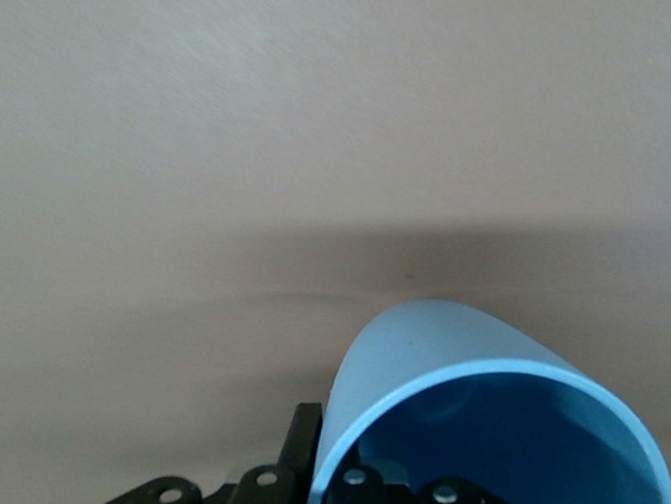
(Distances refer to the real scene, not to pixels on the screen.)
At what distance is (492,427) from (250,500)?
12.0 cm

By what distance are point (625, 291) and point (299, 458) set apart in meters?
0.168

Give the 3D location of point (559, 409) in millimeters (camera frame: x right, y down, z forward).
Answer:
(70, 49, 168)

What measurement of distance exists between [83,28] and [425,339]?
0.174 metres

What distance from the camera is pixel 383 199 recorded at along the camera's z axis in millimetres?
222

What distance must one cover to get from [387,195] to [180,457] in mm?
150

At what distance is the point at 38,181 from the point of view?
222mm

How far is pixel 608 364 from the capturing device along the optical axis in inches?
9.33

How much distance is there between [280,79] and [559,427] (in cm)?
15.9

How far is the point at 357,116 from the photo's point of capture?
0.702 ft

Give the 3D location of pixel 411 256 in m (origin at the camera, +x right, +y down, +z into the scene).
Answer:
(0.032, 0.002, 0.227)

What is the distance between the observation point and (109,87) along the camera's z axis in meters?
0.213

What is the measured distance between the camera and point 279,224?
225mm

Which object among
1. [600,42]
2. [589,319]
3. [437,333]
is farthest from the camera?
[589,319]

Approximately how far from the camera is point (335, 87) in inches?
8.32

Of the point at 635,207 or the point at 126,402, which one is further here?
the point at 126,402

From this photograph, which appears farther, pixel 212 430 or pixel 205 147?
pixel 212 430

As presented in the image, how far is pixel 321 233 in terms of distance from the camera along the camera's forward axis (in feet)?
0.740

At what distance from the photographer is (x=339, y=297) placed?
0.760ft

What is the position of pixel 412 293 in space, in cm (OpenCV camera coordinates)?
(3.3, 1.7, 23.0)

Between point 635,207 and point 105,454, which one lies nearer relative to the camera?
point 635,207

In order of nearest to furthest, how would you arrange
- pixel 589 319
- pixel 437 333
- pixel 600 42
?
pixel 437 333 < pixel 600 42 < pixel 589 319

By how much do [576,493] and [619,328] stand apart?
0.342ft
